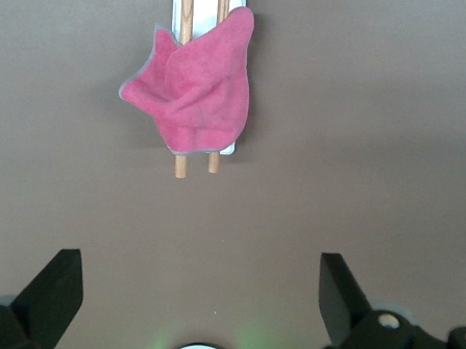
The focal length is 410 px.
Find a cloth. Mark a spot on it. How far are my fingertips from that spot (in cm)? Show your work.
Where the fingertips would meet: pixel (202, 275), depth ≈ 16.4 cm
Cloth: pixel (193, 86), depth ≈ 51.3 cm
Forward = object depth - fingertip depth = 51.3 - 16.4 = 34.9 cm
Right of the fingertips ≈ -3.3 cm
Down from the fingertips ≈ -10.8 cm
Straight-line distance = √(forward² + right² + down²) = √(34.9² + (-3.3)² + (-10.8)²) = 36.7 cm
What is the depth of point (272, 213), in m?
0.656
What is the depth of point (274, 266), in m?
0.675
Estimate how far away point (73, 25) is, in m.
0.605
